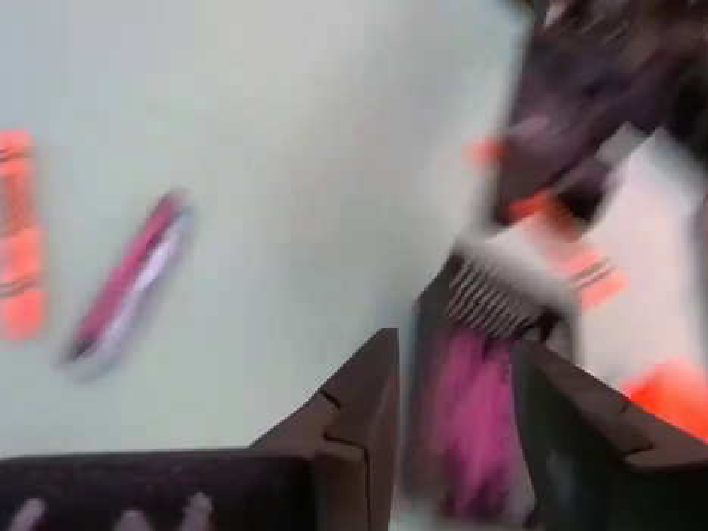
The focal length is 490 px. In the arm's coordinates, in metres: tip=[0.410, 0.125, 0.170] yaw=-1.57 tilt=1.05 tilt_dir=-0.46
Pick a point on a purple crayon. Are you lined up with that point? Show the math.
Purple crayon: pixel (131, 279)
Where the gripper would land, going straight down: (227, 460)
Offset right in the image ≈ -0.060 m
Offset up in the image ≈ 0.070 m
Image right, in the arm's axes = (cos(yaw), sin(yaw)) = (cos(-1.57), sin(-1.57)) = (0.001, -1.000)
Image up, in the arm's axes = (-sin(yaw), cos(yaw)) = (1.000, 0.001)
Move = offset right × image right + offset up × image up = -0.060 × (0.001, -1.000) + 0.070 × (1.000, 0.001) = (0.070, 0.060) m
Goal = tip + move = (0.410, 0.125) + (0.070, 0.060) = (0.480, 0.185) m
Distance to move = √(0.070² + 0.060²) = 0.092 m
Lined up (within 0.02 m)? 0.092 ≥ 0.02, so no
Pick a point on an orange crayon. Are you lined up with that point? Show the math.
Orange crayon: pixel (15, 229)
Where the gripper would land, going straight down: (227, 460)
Offset right in the image ≈ -0.106 m
Offset up in the image ≈ 0.080 m
Image right, in the arm's axes = (cos(yaw), sin(yaw)) = (cos(-1.57), sin(-1.57)) = (0.001, -1.000)
Image up, in the arm's axes = (-sin(yaw), cos(yaw)) = (1.000, 0.001)
Move = offset right × image right + offset up × image up = -0.106 × (0.001, -1.000) + 0.080 × (1.000, 0.001) = (0.080, 0.106) m
Goal = tip + move = (0.410, 0.125) + (0.080, 0.106) = (0.490, 0.231) m
Distance to move = √(0.080² + 0.106²) = 0.133 m
Lined up (within 0.02 m)? 0.133 ≥ 0.02, so no
